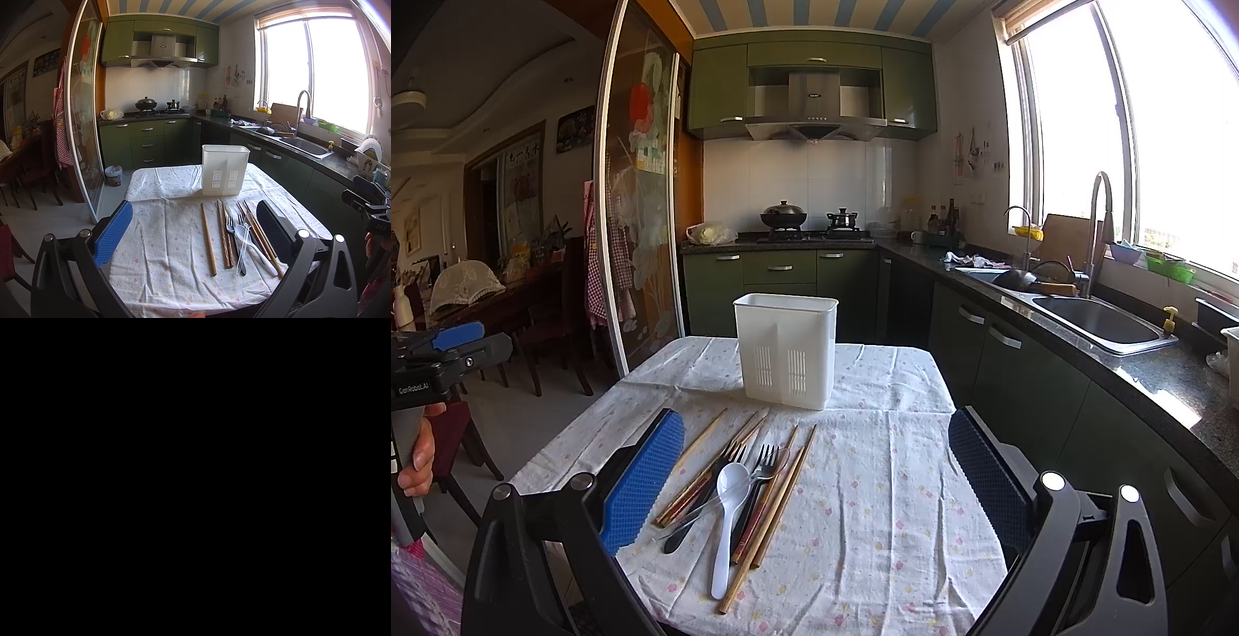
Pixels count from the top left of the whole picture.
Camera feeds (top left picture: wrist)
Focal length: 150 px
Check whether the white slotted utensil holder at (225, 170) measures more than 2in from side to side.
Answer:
Yes.
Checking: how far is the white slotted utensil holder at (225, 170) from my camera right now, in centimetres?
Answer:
45.9
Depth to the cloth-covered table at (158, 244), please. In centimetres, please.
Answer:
30.3
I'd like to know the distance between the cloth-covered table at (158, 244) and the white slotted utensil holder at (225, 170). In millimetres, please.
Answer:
289
